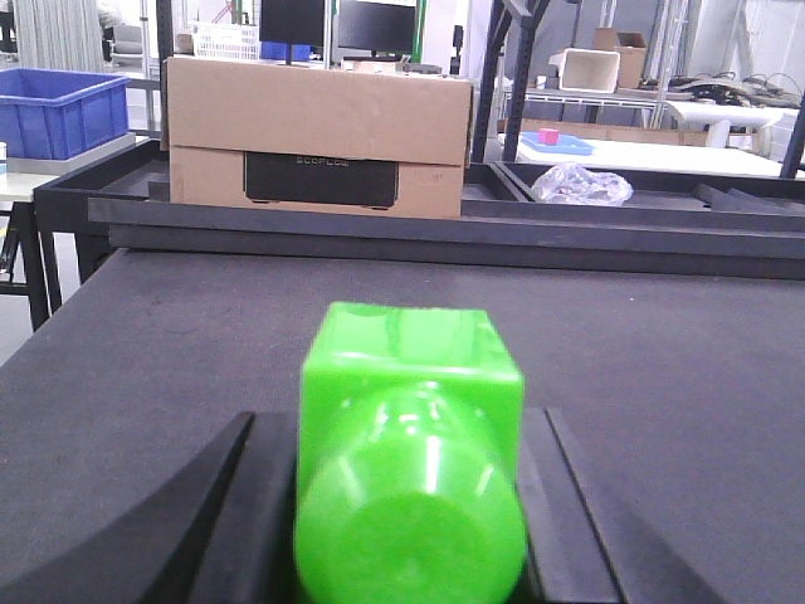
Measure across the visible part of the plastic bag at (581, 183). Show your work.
Physical size: about 25.4 cm
Opposite edges: (536, 181), (630, 186)
Apparent size = sqrt((630 - 536)^2 + (186 - 181)^2) = 94 px
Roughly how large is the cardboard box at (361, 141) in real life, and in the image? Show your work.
Physical size: about 44.7 cm
Opposite edges: (172, 129), (465, 149)
Apparent size = sqrt((465 - 172)^2 + (149 - 129)^2) = 294 px
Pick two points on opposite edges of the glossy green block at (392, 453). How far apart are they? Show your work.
Physical size: about 3.1 cm
Opposite edges: (299, 453), (516, 453)
Apparent size = 516 - 299 = 217 px
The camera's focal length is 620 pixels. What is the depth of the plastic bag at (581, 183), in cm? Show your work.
Depth = focal length * physical size / apparent size = 620 * 25.4 / 94 = 167.5 cm
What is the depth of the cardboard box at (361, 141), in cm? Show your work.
Depth = focal length * physical size / apparent size = 620 * 44.7 / 294 = 94.3 cm
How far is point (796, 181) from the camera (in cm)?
201.1
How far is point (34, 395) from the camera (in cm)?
61.5
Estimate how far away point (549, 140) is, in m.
2.358
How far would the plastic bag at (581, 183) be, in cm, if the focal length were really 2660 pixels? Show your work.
Depth = focal length * physical size / apparent size = 2660 * 25.4 / 94 = 718.8 cm
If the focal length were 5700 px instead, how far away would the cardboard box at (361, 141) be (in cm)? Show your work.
Depth = focal length * physical size / apparent size = 5700 * 44.7 / 294 = 866.6 cm
